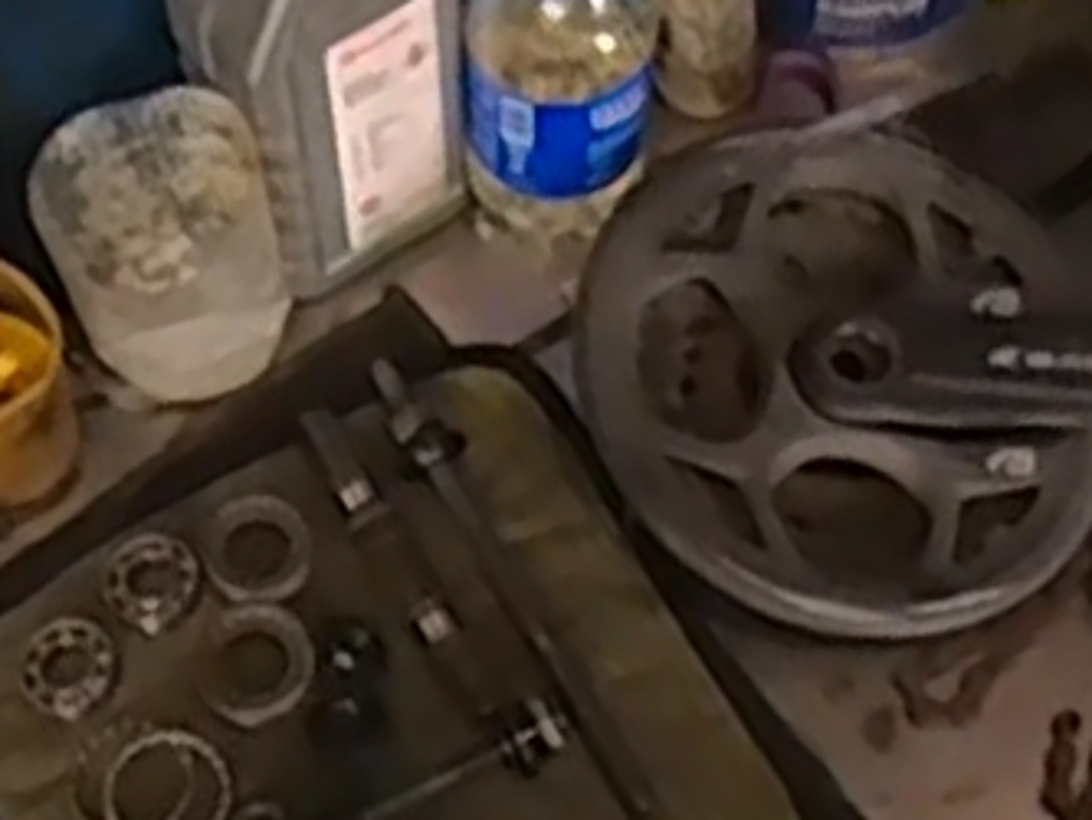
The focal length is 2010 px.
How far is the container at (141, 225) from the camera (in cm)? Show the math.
Edges: (123, 99), (202, 401)
Physical span ≈ 10.2 cm
Span in the image = √((202 − 123)² + (401 − 99)²) = 312 px
Distance from the camera = focal length × physical span / span in the image = 2010 × 10.2 / 312 = 65.7 cm
